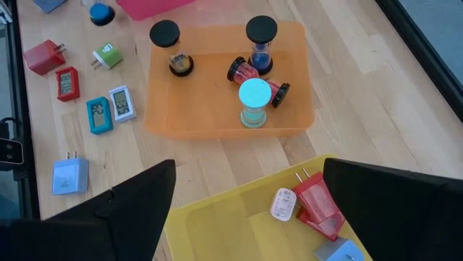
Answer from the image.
How far left/right must the TCP travel to sit in line with the blue plug block at (69, 169)? No need to be exact.
275 mm left, roughly.
Camera frame question: should the TCP go up or down to point at the blue plug block at (69, 169)?
Down, in its own frame.
how far do the fingers have to go forward to get to the blue plug block at (69, 169)
No need to be exact.
Roughly 239 mm.
